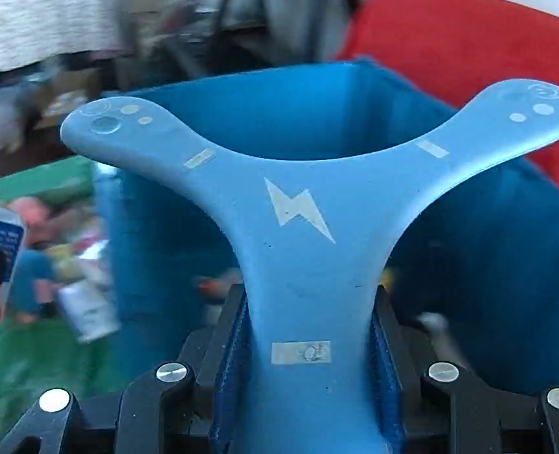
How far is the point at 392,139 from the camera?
53.9 centimetres

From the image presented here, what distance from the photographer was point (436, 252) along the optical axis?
50.5 cm

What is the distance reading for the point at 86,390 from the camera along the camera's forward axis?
47.8 cm

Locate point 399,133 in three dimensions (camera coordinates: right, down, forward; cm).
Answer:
(16.5, -12.8, 52.4)

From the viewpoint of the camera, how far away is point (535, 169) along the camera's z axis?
1.143 feet

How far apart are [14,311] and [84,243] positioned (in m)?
0.18

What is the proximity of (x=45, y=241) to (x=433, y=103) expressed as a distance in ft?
2.17

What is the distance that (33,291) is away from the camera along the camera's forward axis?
53.3 cm

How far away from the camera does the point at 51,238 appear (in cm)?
63.7

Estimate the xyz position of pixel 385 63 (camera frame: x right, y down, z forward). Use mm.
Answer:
(187, -292, 653)

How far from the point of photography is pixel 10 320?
0.53 metres

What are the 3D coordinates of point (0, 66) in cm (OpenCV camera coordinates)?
(-129.8, -68.4, 138.5)

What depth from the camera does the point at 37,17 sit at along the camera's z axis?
1.36 m

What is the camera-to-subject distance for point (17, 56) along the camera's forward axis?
4.606 feet
